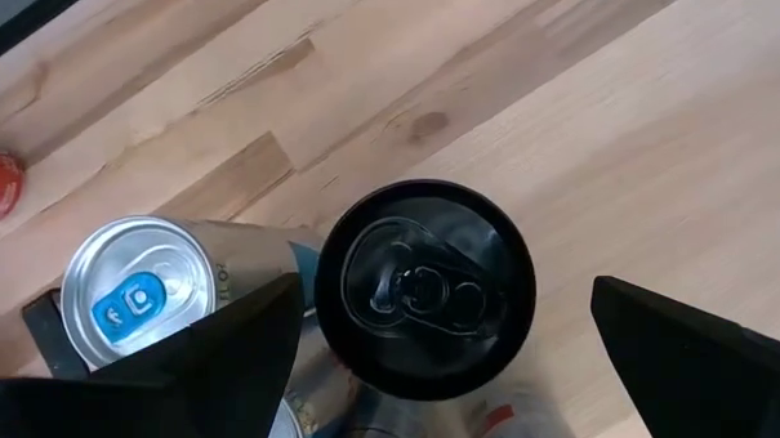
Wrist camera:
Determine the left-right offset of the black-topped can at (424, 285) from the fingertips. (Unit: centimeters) left: 0.9
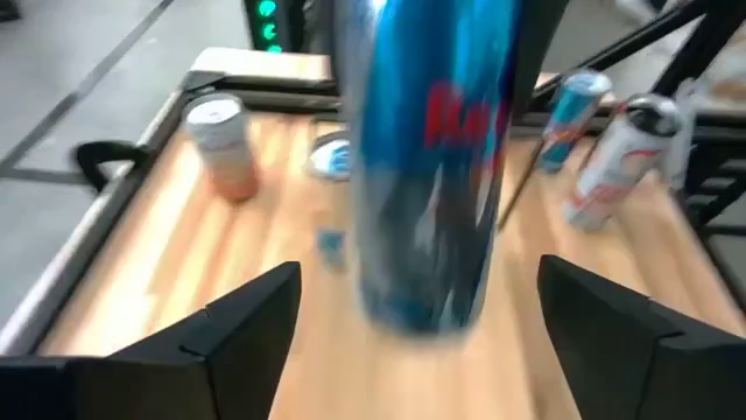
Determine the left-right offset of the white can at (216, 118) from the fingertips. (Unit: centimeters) left: 18.1
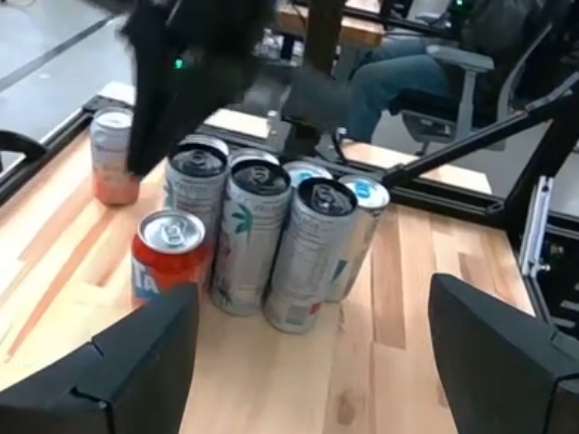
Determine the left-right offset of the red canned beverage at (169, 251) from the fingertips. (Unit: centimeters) left: 8.2
